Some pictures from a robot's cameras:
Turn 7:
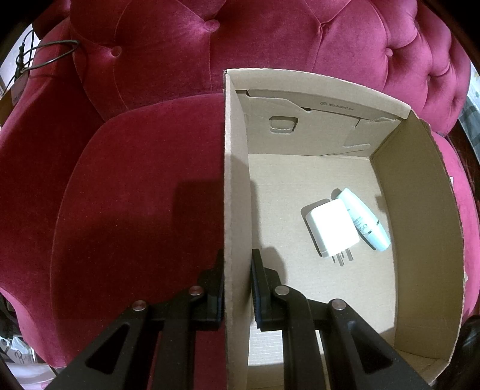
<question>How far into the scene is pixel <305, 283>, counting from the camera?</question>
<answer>around 17.0 centimetres</answer>
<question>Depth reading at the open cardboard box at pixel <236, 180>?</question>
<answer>around 9.7 centimetres</answer>
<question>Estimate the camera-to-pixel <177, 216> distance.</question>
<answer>around 20.1 centimetres</answer>
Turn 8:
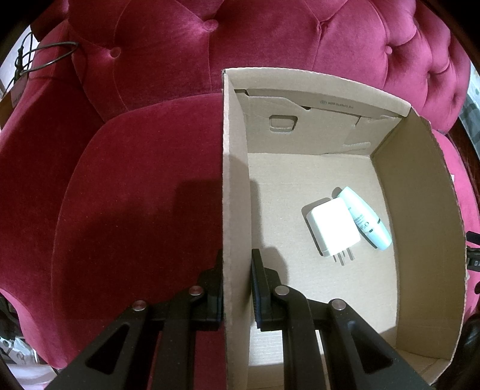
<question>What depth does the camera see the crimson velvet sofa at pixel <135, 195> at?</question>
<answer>around 21.5 centimetres</answer>
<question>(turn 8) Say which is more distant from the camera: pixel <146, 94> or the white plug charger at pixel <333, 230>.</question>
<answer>pixel <146, 94></answer>
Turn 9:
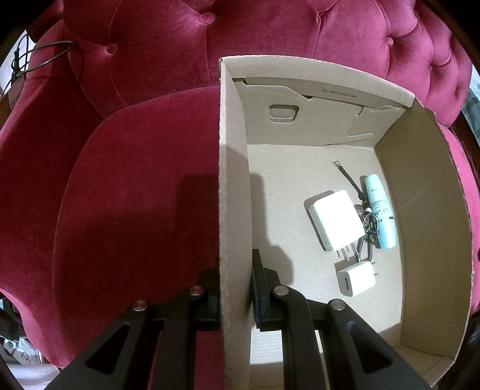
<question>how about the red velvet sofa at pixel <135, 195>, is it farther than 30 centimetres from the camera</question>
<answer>nope</answer>
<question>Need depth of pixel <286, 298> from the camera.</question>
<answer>around 7.4 centimetres</answer>
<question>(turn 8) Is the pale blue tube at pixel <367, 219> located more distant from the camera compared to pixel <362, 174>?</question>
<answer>nope</answer>
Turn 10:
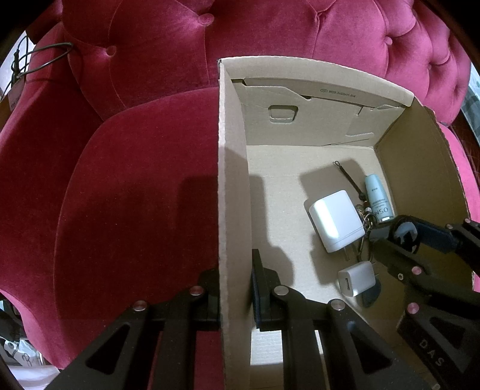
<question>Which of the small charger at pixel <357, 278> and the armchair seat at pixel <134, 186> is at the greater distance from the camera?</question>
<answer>the armchair seat</answer>
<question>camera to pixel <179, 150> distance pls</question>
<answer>around 22.9 centimetres</answer>
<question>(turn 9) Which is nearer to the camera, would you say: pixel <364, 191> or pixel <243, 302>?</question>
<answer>pixel <243, 302></answer>
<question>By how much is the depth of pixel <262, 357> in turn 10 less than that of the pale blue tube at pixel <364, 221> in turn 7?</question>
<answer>3.0 centimetres</answer>
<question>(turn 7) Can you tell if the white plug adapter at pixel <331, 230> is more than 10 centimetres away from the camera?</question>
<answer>yep</answer>
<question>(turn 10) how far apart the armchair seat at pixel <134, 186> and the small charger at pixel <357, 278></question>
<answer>around 27.3 centimetres</answer>
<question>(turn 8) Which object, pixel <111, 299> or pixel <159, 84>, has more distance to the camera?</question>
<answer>pixel <159, 84></answer>
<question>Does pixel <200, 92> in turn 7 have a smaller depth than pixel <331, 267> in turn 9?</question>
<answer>nope</answer>
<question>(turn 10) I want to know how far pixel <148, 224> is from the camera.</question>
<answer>around 19.3 centimetres</answer>
